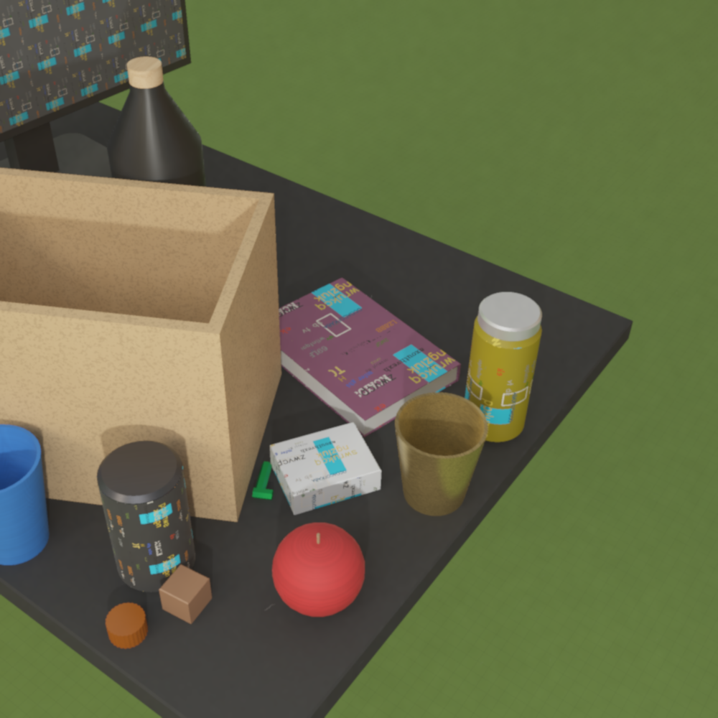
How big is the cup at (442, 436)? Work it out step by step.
Physical span ≈ 10.8 cm
Endpoints: (437, 392), (452, 511)
Span in the image = √((452 - 437)² + (511 - 392)²) = 120 px
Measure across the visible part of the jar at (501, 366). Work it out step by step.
Physical span ≈ 6.0 cm
Endpoints: (469, 361), (534, 372)
Span in the image = √((534 - 469)² + (372 - 361)²) = 66 px
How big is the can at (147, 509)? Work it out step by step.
Physical span ≈ 12.3 cm
Endpoints: (132, 442), (164, 583)
Span in the image = √((164 - 132)² + (583 - 442)²) = 145 px
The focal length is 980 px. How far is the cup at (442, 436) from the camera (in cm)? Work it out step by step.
Distance from the camera = focal length × physical span / span in the image = 980 × 10.8 / 120 = 88.2 cm
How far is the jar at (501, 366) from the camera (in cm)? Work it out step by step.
Distance from the camera = focal length × physical span / span in the image = 980 × 6.0 / 66 = 89.1 cm
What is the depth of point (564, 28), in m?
3.541
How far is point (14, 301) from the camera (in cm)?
100.2
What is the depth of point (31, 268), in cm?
96.9
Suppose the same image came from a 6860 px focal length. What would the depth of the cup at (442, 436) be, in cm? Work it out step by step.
Distance from the camera = focal length × physical span / span in the image = 6860 × 10.8 / 120 = 617.4 cm
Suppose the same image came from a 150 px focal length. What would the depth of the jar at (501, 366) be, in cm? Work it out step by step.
Distance from the camera = focal length × physical span / span in the image = 150 × 6.0 / 66 = 13.6 cm
